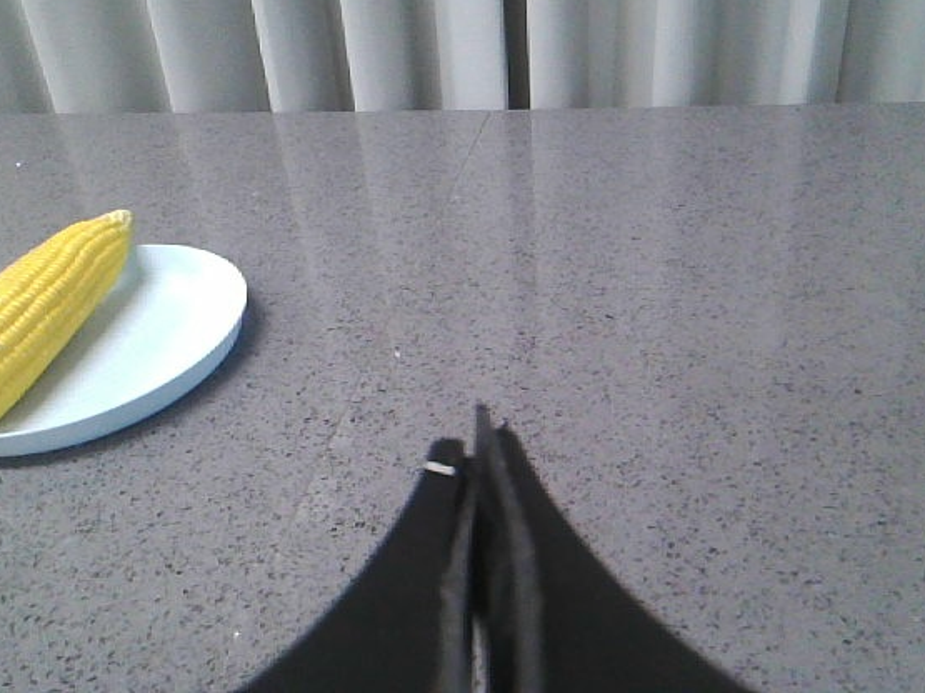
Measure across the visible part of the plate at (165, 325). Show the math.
True size ≈ 16.3 cm
Edge pixels: (13, 455), (227, 260)
Size in the image = √((227 − 13)² + (455 − 260)²) = 290 px
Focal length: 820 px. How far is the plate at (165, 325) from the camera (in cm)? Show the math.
Depth = focal length × true size ÷ size in the image = 820 × 16.3 ÷ 290 = 46.1 cm
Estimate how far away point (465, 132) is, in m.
0.732
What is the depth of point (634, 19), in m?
0.736
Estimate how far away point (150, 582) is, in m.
0.314
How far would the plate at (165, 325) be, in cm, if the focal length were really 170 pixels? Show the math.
Depth = focal length × true size ÷ size in the image = 170 × 16.3 ÷ 290 = 9.6 cm
